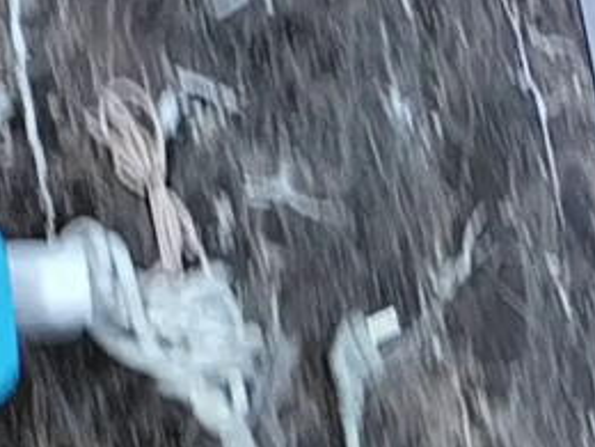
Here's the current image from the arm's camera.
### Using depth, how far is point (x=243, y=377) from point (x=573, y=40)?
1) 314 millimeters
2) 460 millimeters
2

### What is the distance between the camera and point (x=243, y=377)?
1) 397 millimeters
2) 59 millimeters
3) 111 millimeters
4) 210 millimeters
1

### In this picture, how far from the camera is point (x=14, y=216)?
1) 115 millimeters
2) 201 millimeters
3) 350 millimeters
3

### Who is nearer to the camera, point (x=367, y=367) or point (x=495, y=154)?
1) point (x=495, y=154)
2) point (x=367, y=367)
2

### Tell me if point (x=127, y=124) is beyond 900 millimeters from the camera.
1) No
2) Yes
1

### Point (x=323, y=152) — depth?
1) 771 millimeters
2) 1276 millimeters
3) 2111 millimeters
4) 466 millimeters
4

